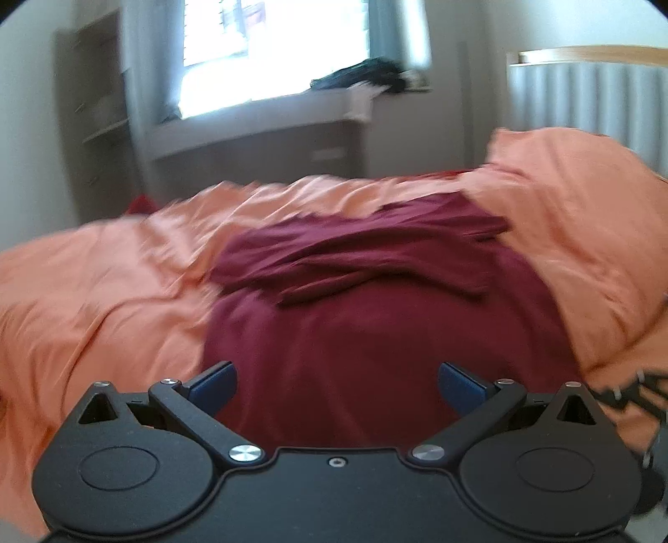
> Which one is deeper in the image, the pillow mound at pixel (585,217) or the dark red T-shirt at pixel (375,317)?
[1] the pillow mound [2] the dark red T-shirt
[1]
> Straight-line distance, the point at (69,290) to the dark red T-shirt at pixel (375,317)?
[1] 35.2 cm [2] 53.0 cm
[2]
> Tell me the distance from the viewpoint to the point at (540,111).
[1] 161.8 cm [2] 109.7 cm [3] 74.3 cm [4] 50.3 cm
[2]
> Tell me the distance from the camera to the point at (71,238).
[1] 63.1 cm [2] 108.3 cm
[1]
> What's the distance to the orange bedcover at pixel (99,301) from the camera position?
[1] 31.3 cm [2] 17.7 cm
[1]
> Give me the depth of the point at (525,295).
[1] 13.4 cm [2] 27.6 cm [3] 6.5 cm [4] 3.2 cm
[2]
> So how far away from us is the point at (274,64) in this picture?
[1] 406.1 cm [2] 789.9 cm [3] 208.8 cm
[3]
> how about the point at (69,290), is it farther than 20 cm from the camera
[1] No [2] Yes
[2]
